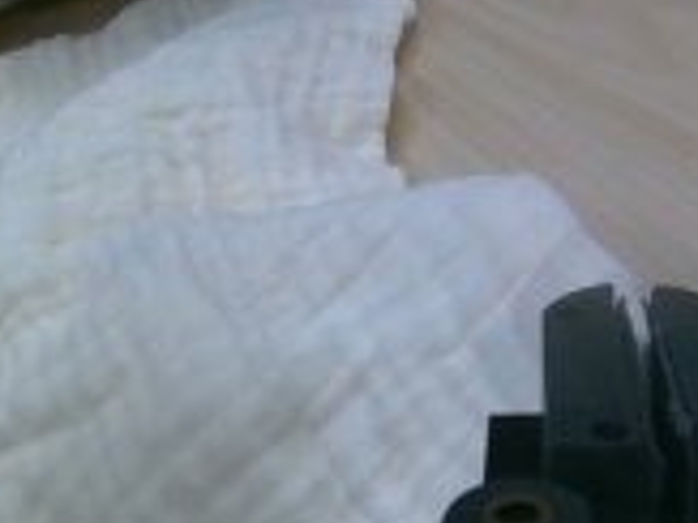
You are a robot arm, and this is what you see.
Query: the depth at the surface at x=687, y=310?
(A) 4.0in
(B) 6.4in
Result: A
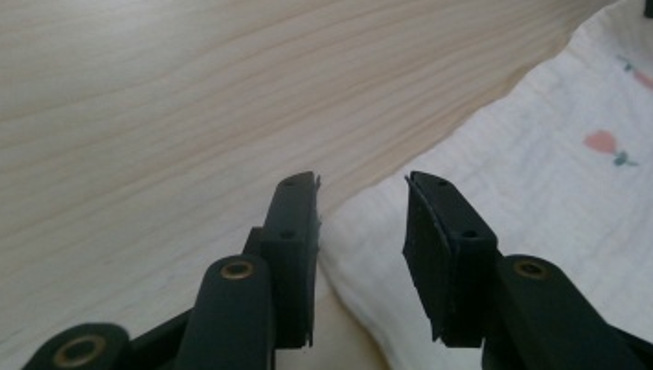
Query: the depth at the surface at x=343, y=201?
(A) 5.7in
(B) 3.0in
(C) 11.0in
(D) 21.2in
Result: A
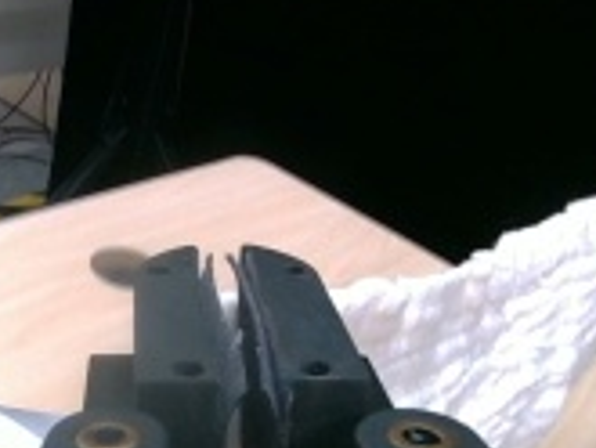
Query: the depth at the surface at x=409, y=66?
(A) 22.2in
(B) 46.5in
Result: B
